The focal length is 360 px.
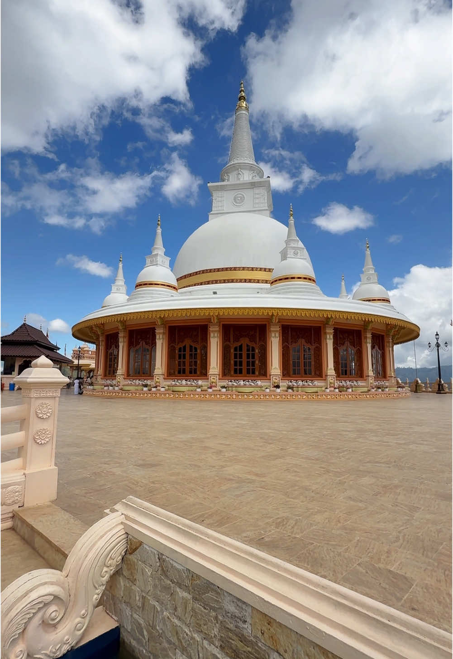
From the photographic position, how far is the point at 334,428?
8109 mm

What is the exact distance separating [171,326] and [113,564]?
17.0 m

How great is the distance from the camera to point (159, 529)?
2.70 m

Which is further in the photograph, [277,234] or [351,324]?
[277,234]

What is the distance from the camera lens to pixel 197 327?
1925cm

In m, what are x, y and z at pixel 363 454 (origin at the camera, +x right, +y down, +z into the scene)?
(2.11, 1.92, 5.54)

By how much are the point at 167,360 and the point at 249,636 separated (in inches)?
689

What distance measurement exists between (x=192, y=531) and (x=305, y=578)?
2.82 feet

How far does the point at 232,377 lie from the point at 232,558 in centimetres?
1624

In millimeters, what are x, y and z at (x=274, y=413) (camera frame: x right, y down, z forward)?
(1530, 2670, 11469)

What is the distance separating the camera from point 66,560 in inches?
107

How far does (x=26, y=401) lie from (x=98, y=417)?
6636 millimetres

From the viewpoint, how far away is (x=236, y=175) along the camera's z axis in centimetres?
3284

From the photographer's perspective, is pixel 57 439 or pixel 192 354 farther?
pixel 192 354

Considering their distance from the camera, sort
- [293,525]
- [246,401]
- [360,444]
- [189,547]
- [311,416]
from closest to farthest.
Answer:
[189,547] < [293,525] < [360,444] < [311,416] < [246,401]

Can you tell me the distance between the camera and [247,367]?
1866 cm

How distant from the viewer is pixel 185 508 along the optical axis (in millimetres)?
3340

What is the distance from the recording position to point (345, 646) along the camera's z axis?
1.64 meters

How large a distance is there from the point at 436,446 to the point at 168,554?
5.44 m

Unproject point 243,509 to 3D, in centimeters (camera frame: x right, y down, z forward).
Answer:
(16, 166, 331)

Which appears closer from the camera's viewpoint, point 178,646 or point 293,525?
point 178,646

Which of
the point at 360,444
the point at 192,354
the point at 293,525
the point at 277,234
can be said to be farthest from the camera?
the point at 277,234

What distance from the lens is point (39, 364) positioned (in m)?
4.15
